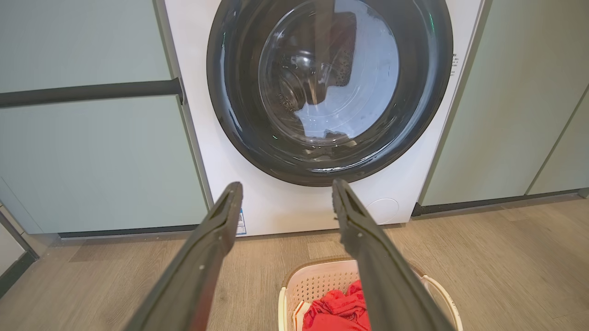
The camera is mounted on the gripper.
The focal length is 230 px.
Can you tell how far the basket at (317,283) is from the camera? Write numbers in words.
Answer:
Fifty-one centimetres.
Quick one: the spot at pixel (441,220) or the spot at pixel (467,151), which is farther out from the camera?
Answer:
The spot at pixel (441,220).
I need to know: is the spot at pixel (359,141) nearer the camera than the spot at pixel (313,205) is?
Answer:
Yep.
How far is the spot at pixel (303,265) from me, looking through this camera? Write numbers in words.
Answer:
Forty-eight centimetres.
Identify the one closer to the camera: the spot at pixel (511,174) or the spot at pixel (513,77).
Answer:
The spot at pixel (513,77).
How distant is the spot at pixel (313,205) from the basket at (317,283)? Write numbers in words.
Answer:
Twenty-one centimetres.
